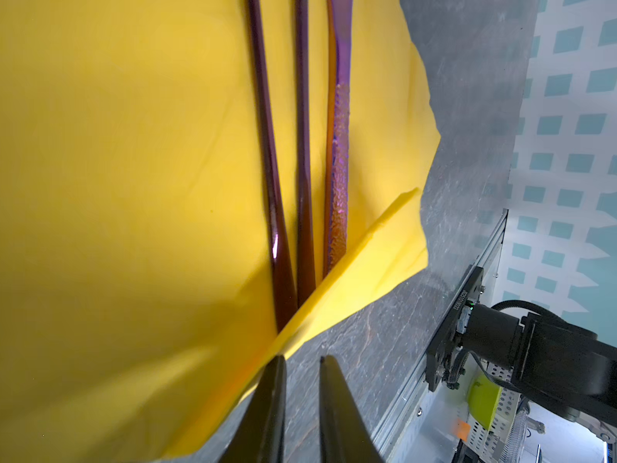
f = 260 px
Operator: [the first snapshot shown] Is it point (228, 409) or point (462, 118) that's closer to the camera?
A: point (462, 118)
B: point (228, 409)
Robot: B
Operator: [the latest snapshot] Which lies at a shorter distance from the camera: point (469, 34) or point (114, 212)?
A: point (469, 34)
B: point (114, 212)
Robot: B
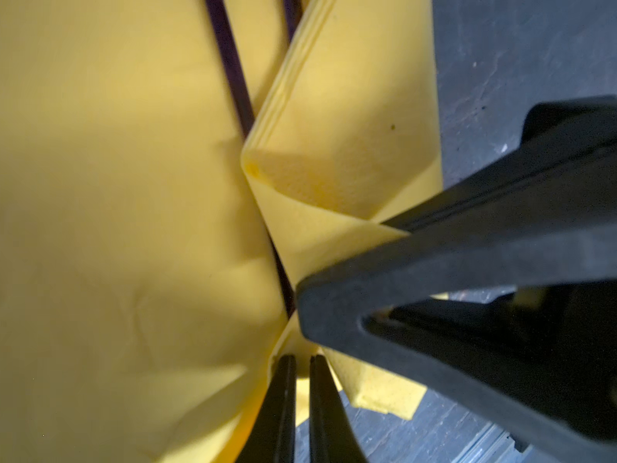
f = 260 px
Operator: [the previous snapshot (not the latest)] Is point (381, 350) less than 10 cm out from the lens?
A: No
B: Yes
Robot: A
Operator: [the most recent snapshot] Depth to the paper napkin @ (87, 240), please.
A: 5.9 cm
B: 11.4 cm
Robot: A
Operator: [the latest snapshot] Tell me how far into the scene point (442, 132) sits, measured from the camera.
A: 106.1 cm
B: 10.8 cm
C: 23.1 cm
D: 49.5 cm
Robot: B
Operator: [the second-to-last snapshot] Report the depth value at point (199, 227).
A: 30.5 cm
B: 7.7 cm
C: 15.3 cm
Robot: B
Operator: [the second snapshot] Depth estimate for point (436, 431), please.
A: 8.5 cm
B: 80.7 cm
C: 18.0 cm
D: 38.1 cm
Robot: C
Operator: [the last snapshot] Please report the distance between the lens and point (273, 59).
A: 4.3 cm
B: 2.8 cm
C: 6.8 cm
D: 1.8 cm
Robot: C
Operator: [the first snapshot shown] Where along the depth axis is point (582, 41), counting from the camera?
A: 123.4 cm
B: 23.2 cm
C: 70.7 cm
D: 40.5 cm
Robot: D
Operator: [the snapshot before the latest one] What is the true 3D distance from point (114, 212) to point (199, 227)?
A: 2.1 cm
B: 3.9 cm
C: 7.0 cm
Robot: A
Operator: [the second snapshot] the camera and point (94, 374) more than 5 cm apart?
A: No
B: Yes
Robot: B
